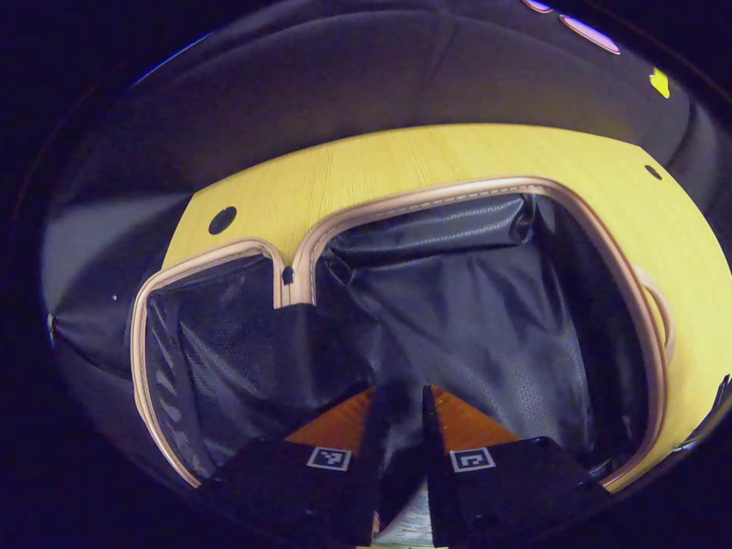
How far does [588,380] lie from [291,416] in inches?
8.68

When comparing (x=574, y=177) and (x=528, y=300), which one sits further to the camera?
(x=574, y=177)

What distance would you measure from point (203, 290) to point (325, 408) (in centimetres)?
17.5

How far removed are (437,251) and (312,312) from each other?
0.379 feet

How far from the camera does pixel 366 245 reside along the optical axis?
18.6cm

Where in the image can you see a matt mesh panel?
[223,335]

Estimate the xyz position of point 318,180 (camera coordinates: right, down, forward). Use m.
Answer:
(-0.071, -0.148, 0.315)

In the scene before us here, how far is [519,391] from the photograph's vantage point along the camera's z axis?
13.5 cm

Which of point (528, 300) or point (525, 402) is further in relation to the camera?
point (528, 300)

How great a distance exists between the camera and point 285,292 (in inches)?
5.95

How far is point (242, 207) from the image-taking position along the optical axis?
32.8 cm

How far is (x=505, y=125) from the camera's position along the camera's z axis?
303 millimetres

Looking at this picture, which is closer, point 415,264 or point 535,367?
point 535,367

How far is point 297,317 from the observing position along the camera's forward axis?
0.141 metres

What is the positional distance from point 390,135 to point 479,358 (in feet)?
1.220

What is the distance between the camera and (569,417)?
10.9 cm

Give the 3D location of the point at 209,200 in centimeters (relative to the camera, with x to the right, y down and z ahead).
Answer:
(-29.8, -15.3, 36.7)

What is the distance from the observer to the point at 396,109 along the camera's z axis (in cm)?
28.1
